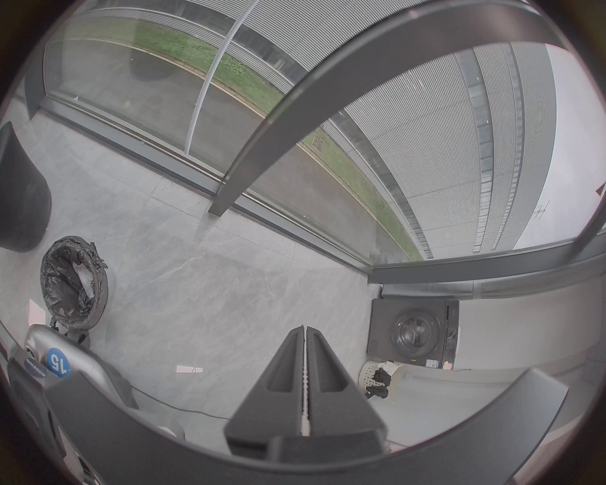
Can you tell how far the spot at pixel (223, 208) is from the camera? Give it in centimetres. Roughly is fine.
63 cm.

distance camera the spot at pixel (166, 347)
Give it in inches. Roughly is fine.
18 in.

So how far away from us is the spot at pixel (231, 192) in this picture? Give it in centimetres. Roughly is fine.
The camera is 51 cm from the spot at pixel (231, 192).

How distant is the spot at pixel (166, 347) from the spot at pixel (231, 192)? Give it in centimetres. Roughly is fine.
About 66 cm apart.

